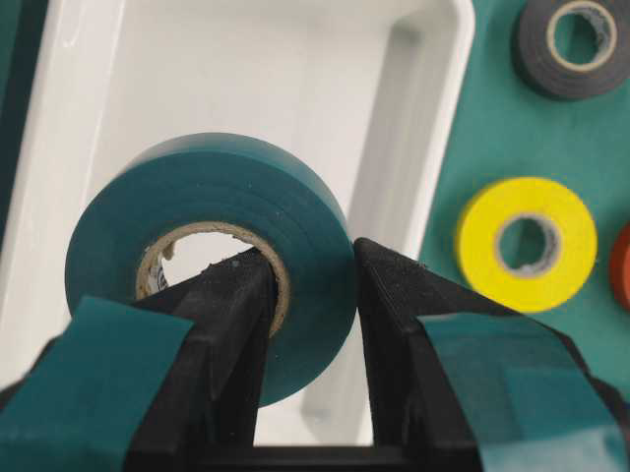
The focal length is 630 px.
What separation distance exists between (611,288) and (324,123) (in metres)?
0.194

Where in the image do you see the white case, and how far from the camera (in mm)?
(413, 177), 342 mm

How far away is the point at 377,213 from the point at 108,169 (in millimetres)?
161

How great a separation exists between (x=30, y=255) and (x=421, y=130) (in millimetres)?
228

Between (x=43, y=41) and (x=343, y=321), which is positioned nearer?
(x=343, y=321)

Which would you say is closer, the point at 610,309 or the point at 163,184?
the point at 163,184

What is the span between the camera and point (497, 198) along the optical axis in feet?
1.139

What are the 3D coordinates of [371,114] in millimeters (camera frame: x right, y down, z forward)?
(40, -69, 368)

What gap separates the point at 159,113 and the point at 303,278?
24.6 centimetres

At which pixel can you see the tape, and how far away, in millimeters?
(212, 211), 143 millimeters

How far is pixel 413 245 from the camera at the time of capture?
0.338m

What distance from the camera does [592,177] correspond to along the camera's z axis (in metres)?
0.363

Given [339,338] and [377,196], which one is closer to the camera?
[339,338]

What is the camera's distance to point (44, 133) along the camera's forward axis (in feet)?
1.112

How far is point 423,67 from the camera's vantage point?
0.359 m

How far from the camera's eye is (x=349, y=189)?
1.222 ft

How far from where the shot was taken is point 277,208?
0.472 ft

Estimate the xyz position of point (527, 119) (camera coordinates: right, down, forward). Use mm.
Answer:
(129, -65, 362)

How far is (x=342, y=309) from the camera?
15.5cm
